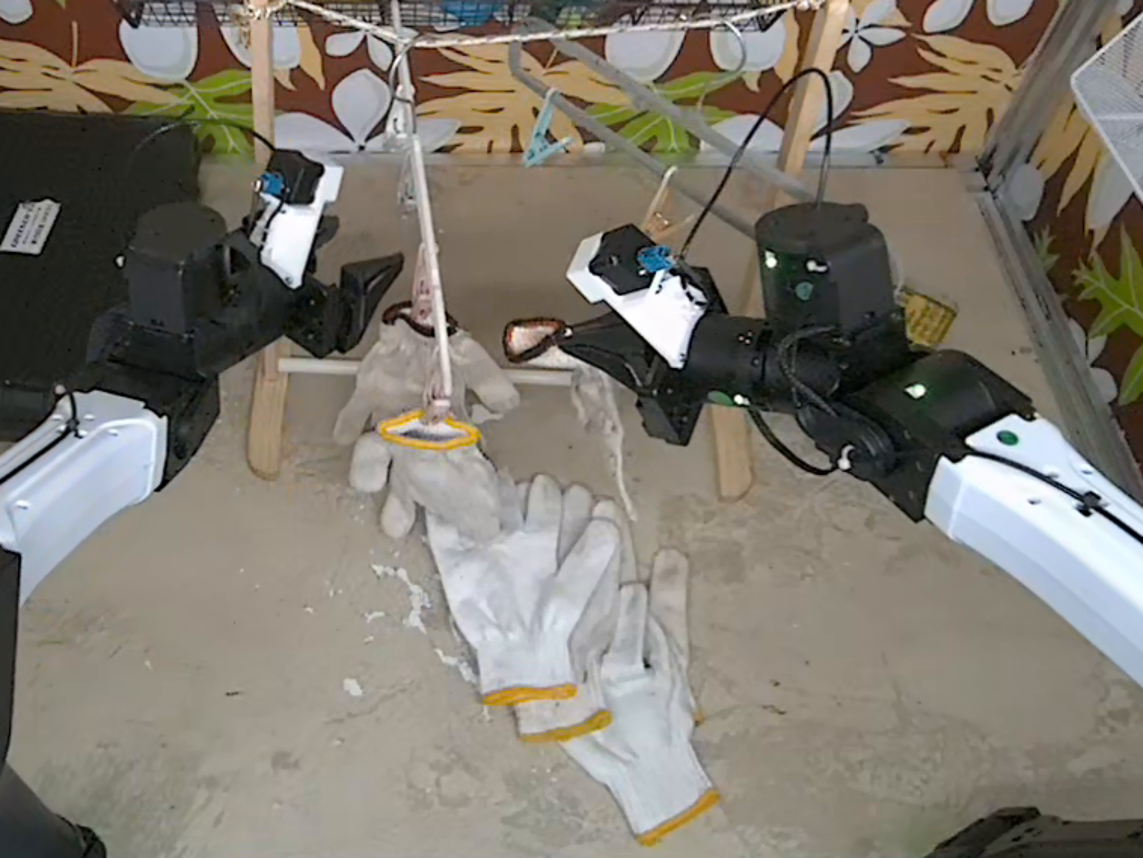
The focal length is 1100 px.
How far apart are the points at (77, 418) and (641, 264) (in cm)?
33.3
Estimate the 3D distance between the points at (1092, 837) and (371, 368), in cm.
55.7
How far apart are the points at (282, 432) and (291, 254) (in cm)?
28.7
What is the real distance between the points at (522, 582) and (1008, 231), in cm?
72.4
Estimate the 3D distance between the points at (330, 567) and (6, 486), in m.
0.440
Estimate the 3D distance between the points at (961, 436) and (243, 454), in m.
0.621
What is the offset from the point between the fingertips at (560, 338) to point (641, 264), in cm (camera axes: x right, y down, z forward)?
3.1, -5.1, -12.3
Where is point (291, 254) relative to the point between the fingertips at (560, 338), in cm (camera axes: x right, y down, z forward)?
-18.7, -5.9, 0.7
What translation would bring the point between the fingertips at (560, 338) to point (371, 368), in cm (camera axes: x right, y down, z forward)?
-13.7, 3.4, 14.3
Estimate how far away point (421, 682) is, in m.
0.877
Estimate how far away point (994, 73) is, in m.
1.185
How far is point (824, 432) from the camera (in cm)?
58.6
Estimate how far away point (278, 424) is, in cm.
101.0
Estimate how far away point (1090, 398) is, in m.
1.090
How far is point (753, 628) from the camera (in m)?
0.908
